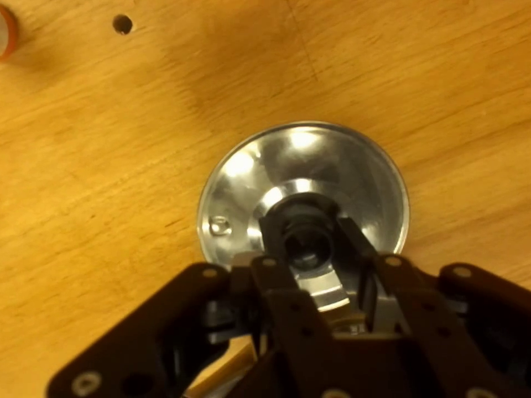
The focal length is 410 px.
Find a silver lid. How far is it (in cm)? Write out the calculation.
Position in the image: (307, 156)
Edge pixels: (201, 198), (403, 183)
Apparent span = sqrt((403 - 201)^2 + (198 - 183)^2) = 203 px
Actual span ≈ 8.9 cm
Distance from the camera = focal length * actual span / apparent span = 410 * 8.9 / 203 = 18.0 cm
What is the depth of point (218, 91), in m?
0.216
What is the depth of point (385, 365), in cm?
8.7
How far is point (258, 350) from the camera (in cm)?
11.2
